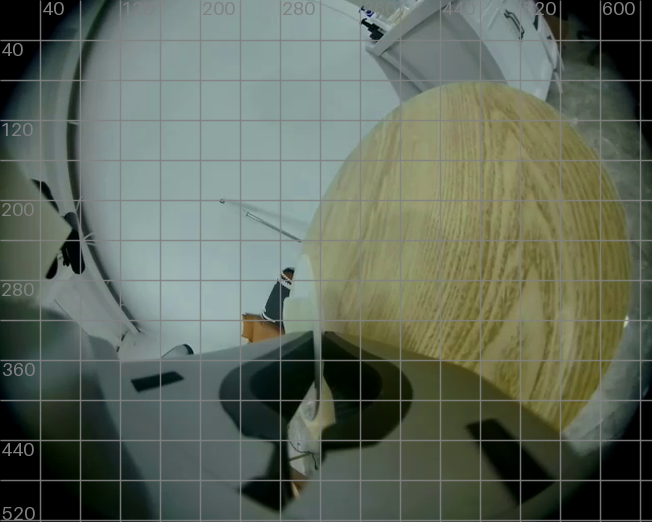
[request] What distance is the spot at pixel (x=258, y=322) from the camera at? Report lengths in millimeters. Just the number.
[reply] 1347
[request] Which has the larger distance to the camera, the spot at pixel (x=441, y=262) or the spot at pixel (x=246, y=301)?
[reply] spot at pixel (x=246, y=301)
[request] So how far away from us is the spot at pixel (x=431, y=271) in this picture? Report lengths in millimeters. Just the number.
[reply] 109
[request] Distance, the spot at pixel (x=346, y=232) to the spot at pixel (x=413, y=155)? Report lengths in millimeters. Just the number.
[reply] 152
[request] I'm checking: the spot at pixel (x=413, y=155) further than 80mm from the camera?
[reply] Yes.
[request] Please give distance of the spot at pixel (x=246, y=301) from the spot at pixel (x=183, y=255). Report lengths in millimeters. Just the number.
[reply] 647
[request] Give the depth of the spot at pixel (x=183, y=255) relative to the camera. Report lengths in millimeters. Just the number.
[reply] 903
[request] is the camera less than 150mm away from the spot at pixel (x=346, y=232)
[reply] No.
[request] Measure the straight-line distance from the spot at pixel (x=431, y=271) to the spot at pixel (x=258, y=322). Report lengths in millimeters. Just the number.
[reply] 1560
